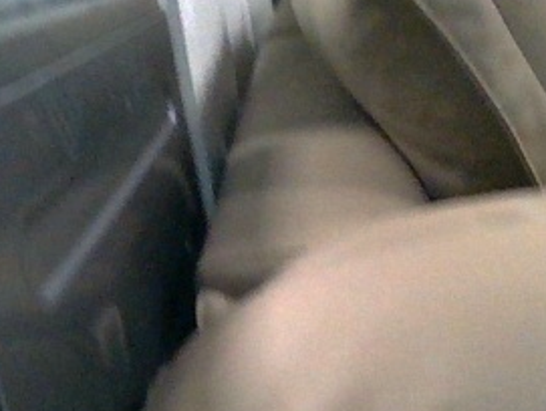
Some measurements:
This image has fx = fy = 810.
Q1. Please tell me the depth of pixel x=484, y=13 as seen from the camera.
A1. 48.1 centimeters

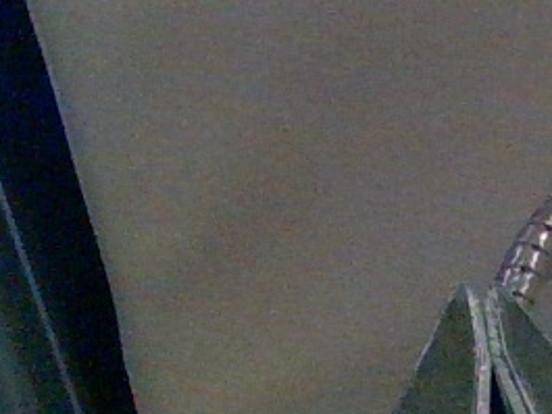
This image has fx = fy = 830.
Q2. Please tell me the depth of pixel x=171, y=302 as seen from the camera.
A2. 33.0 centimeters

